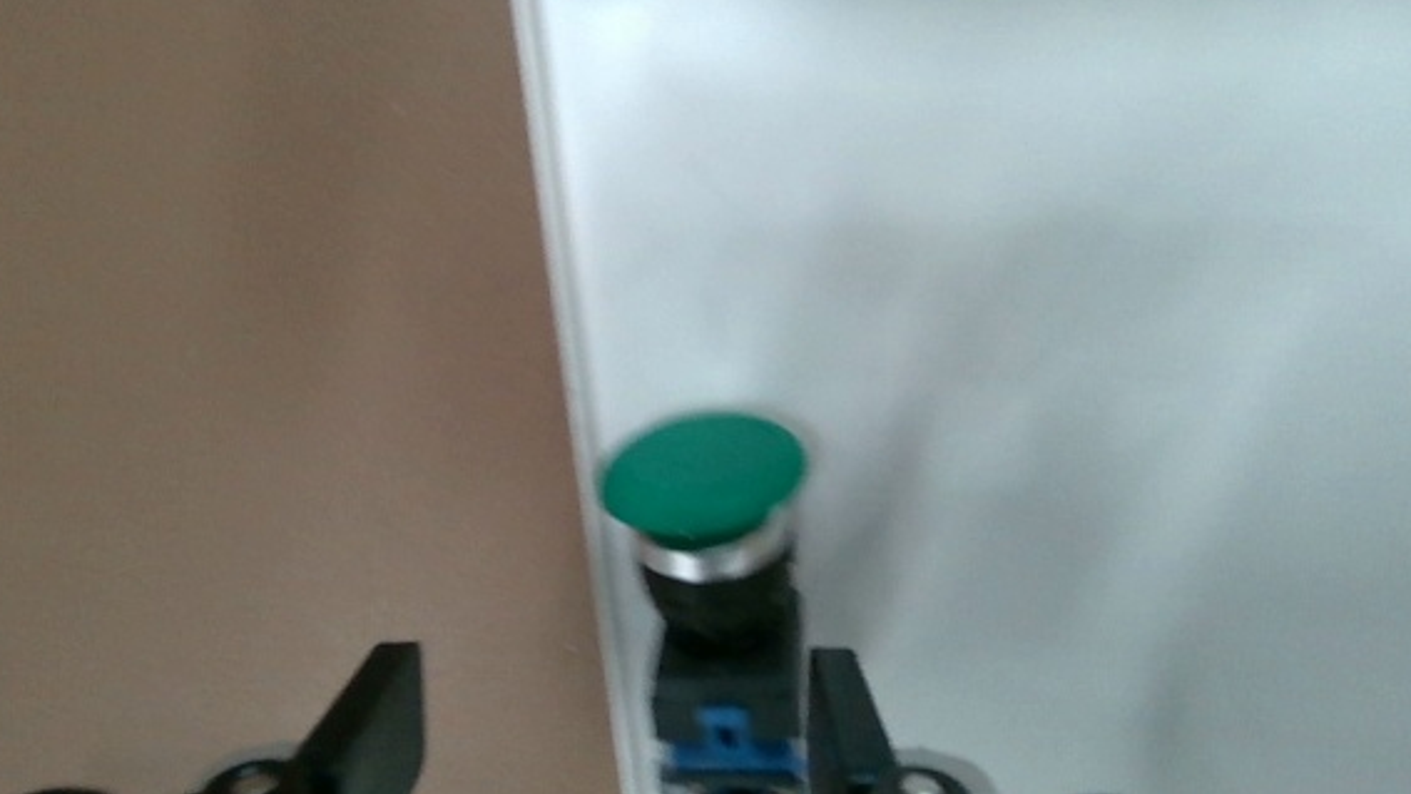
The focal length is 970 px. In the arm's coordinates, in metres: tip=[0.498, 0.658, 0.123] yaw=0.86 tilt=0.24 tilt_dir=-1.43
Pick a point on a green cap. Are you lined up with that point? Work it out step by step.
Green cap: pixel (705, 476)
Spot straight below the gripper: (667, 557)
Offset right in the image ~ 0.006 m
Offset up in the image ~ 0.013 m
Image right, in the arm's axes = (cos(yaw), sin(yaw)) = (cos(0.86), sin(0.86)) = (0.652, 0.758)
Image up, in the arm's axes = (-sin(yaw), cos(yaw)) = (-0.758, 0.652)
Move = offset right * image right + offset up * image up = 0.006 * (0.652, 0.758) + 0.013 * (-0.758, 0.652) = (-0.006, 0.013) m
Goal = tip + move = (0.498, 0.658) + (-0.006, 0.013) = (0.492, 0.671) m
Length of the move = sqrt((-0.006)**2 + 0.013**2) = 0.014 m
Lined up (within 0.02 m)? 0.014 < 0.02, so yes
